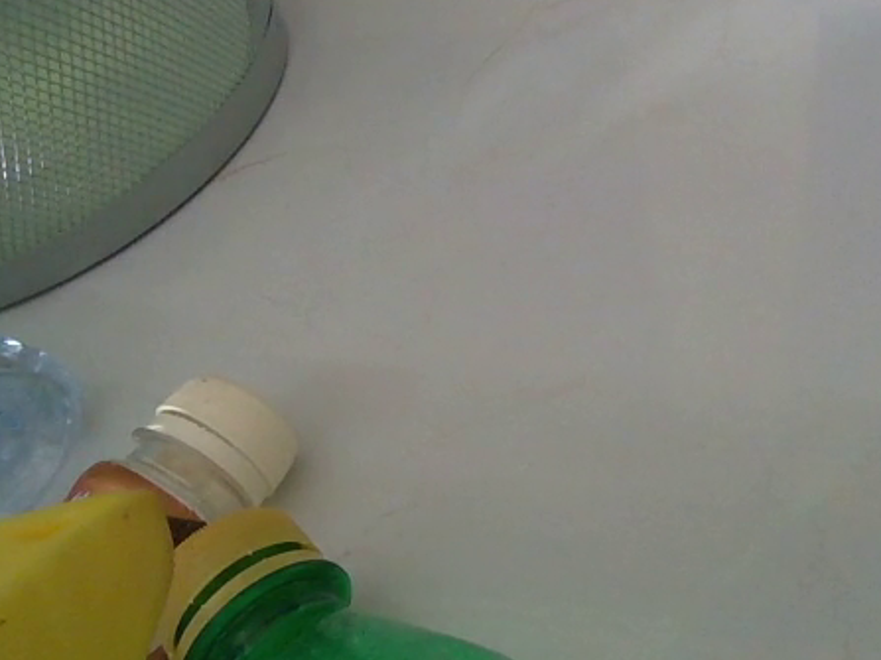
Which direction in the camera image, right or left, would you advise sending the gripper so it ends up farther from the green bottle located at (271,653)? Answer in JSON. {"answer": "right"}
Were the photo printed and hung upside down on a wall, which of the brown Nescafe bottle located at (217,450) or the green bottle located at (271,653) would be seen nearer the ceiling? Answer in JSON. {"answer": "the green bottle"}
